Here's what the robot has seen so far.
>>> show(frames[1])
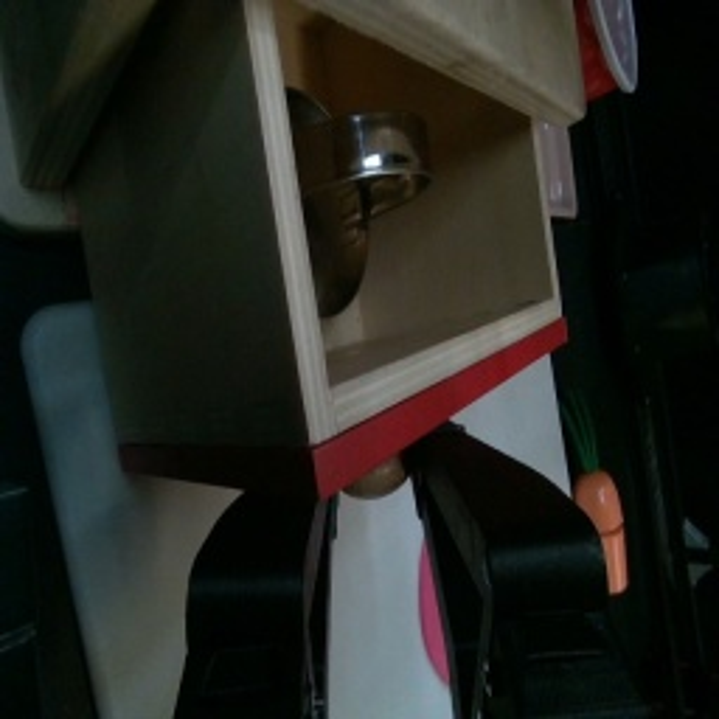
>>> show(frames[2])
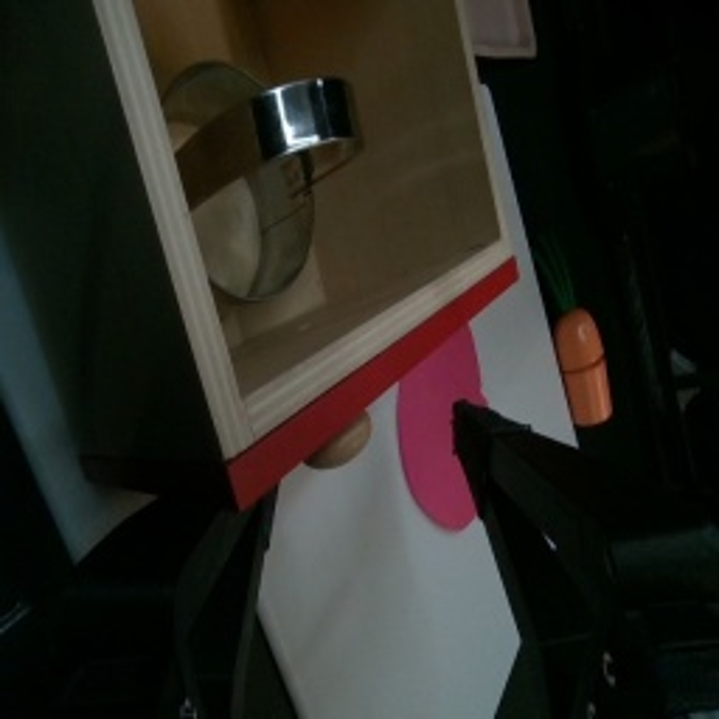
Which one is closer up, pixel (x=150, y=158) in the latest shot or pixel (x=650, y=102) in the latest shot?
pixel (x=150, y=158) in the latest shot

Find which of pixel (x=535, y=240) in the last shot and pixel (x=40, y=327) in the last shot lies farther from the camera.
pixel (x=535, y=240) in the last shot

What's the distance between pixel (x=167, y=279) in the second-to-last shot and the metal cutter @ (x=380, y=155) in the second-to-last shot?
~0.060 m

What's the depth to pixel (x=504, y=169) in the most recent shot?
~0.330 m

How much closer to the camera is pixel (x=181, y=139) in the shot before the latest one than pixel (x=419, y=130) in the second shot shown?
0.077 m

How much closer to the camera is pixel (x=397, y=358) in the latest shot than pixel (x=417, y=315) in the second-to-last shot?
0.058 m

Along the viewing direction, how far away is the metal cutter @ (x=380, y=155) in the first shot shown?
~0.116 m

